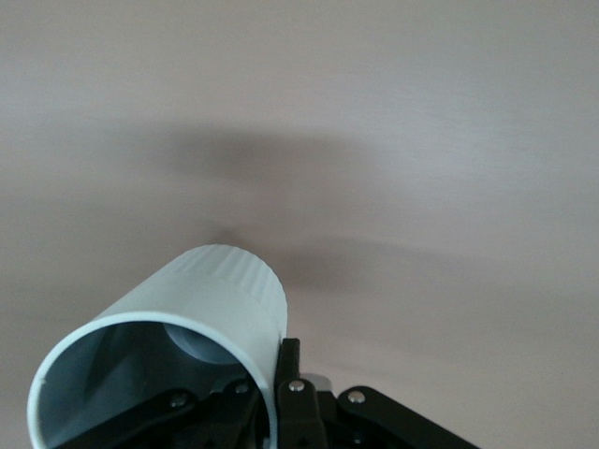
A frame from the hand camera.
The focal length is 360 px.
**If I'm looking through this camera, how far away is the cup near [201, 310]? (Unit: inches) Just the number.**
5.1

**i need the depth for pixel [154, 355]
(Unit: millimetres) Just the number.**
190

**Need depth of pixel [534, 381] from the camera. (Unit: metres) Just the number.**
0.289

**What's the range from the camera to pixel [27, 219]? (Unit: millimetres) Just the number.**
303

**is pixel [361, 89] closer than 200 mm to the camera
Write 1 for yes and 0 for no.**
0

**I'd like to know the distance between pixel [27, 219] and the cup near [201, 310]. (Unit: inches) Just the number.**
10.4

